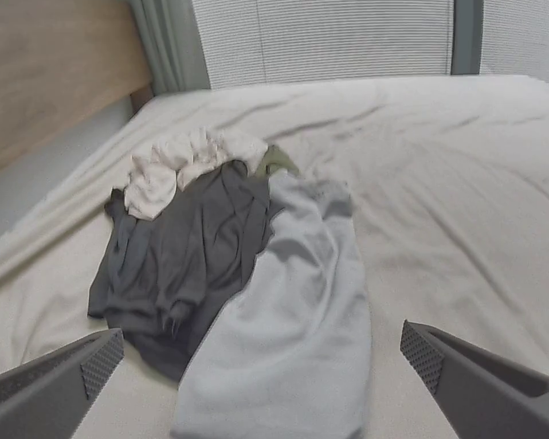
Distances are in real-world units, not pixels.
distance between the spot at pixel (240, 400) and the spot at pixel (467, 52) = 172.0 centimeters
farther from viewpoint the spot at pixel (242, 32) vs the spot at pixel (351, 122) = the spot at pixel (242, 32)
relative depth the spot at pixel (240, 400) wrt the spot at pixel (446, 357) = 11.7 centimeters
measured depth of the spot at pixel (415, 260) = 34.4 centimeters
